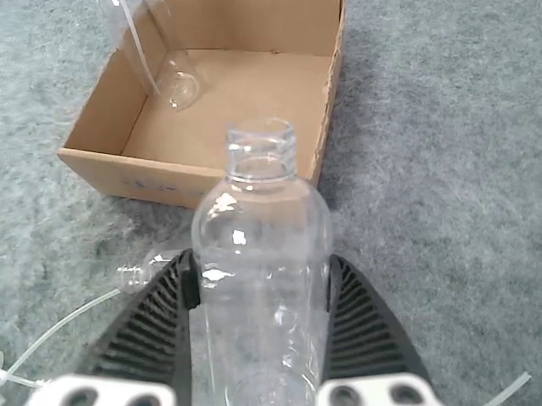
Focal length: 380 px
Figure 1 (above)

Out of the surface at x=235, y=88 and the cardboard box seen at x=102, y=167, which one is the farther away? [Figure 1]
surface at x=235, y=88

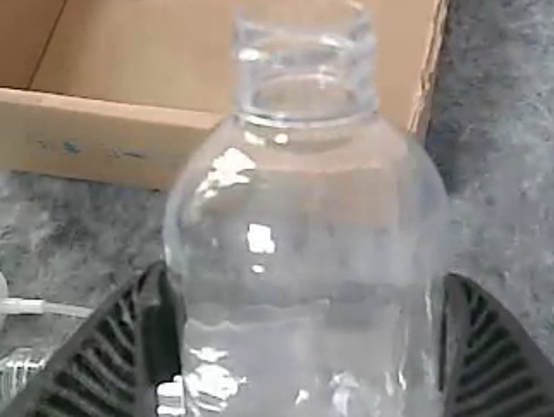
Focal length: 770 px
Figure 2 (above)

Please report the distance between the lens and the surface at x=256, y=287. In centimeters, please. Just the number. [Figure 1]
12.5

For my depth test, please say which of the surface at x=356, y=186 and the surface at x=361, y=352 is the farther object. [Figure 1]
surface at x=356, y=186

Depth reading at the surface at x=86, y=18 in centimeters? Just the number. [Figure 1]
38.3

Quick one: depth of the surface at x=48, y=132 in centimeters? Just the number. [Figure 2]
24.5

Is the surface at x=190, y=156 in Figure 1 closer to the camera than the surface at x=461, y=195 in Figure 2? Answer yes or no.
No.

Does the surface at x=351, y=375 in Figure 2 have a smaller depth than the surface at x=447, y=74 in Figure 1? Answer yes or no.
Yes.

